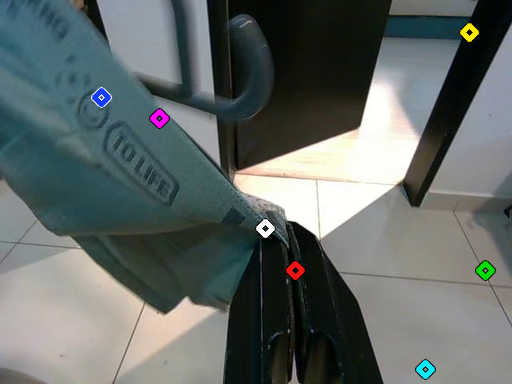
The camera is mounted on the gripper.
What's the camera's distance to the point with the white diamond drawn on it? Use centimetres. 9.2
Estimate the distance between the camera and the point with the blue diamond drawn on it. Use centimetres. 11.1
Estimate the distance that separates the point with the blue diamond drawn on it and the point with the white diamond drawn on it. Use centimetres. 7.4
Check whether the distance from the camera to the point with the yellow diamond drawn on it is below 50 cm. No.
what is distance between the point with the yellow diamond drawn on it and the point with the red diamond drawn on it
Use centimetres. 120.6
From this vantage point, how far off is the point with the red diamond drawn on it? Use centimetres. 8.0
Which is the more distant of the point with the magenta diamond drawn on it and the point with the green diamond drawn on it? point with the green diamond drawn on it
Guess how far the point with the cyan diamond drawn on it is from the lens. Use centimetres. 81.9
